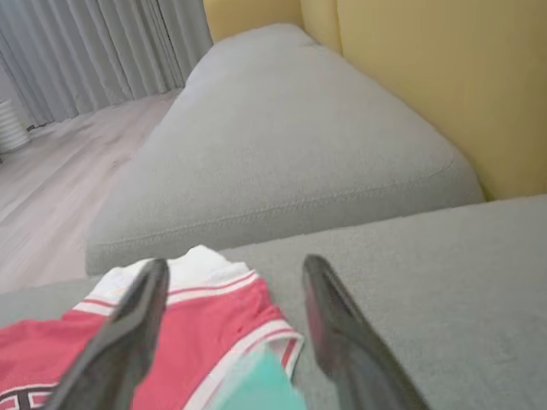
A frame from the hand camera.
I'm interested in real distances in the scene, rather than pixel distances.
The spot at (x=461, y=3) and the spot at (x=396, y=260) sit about 0.41 m from each other.
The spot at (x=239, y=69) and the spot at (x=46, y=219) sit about 1.02 m from each other.
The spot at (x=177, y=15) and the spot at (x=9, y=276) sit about 2.72 m from each other.
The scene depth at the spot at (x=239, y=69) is 1.18 m.
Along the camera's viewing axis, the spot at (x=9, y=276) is 1.14 m out.
